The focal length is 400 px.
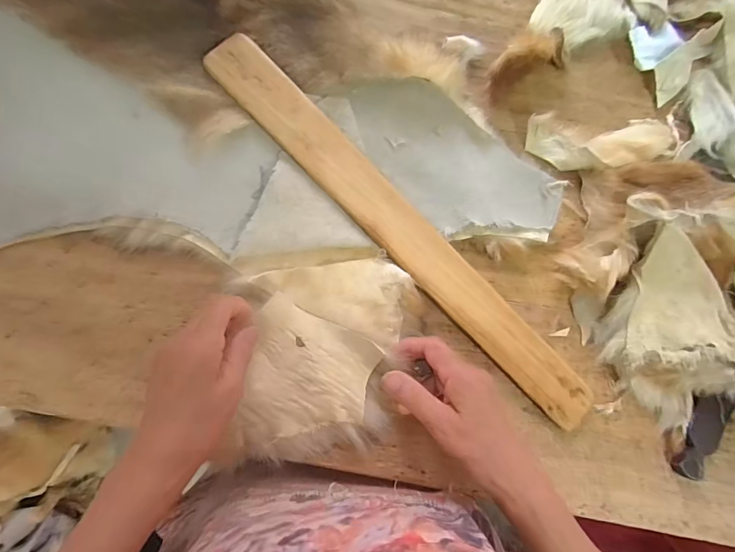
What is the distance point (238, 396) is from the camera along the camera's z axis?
294 mm

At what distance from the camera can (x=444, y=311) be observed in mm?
394

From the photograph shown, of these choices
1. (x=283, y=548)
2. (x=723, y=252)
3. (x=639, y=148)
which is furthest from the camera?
(x=639, y=148)

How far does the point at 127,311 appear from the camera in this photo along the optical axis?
360 millimetres

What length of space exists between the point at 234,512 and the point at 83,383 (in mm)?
170

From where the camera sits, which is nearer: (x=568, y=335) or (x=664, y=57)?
(x=568, y=335)

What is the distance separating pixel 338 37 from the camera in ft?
1.263

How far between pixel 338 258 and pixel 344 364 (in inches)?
3.90

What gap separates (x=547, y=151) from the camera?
432 millimetres

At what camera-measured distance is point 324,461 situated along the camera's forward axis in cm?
36.3

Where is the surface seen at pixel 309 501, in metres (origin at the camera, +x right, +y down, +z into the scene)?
(-0.044, 0.172, 0.308)

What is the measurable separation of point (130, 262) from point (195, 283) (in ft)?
0.199

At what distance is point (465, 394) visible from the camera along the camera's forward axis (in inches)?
11.95

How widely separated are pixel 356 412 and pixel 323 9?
0.378 metres

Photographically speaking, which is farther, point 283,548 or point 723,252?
point 723,252

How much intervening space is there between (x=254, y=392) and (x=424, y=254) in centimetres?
19.9

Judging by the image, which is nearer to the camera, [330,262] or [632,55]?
[330,262]

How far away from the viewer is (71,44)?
0.364 metres

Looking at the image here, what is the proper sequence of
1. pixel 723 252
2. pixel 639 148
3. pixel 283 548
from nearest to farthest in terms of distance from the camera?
pixel 283 548 → pixel 723 252 → pixel 639 148

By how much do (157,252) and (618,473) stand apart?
0.491 meters

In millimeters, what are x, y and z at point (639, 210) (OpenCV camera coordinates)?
(257, -62, 382)

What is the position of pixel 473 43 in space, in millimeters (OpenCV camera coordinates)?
(116, -254, 442)

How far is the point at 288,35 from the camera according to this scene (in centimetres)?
38.9
